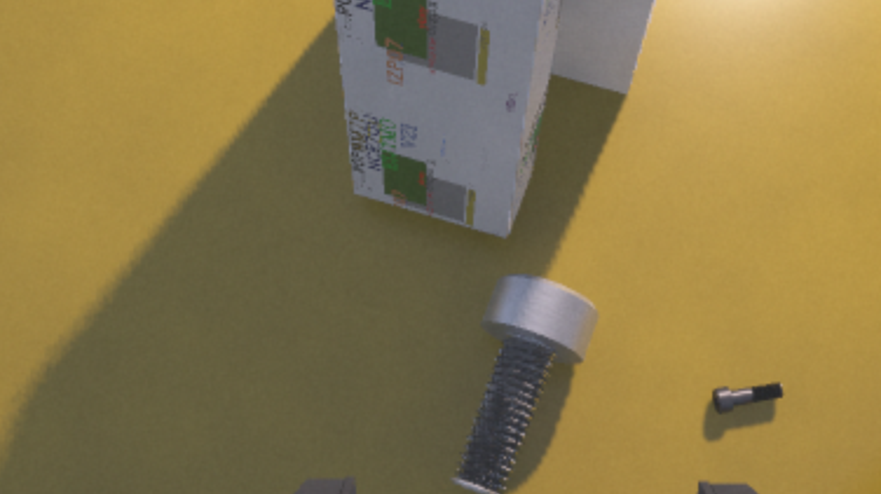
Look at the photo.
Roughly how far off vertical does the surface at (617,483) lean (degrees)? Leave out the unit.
90
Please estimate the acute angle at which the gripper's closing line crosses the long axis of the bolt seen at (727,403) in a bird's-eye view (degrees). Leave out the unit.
11
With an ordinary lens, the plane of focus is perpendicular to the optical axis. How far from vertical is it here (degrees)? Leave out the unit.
71
